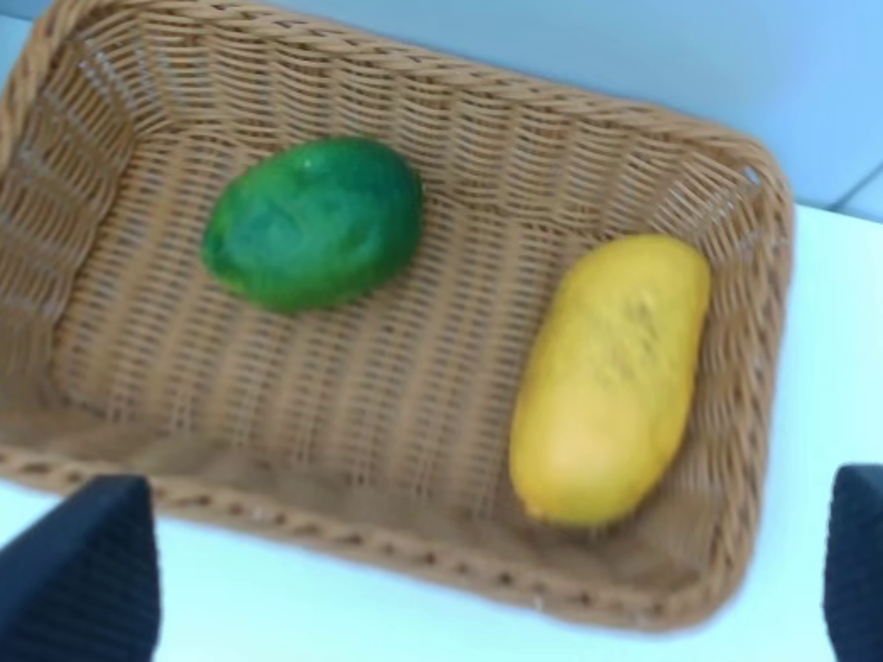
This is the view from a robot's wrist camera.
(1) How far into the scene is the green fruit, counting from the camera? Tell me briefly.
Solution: The green fruit sits about 14.7 inches away.
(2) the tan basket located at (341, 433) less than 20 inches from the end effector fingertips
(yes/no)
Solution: yes
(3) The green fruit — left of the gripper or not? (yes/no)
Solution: yes
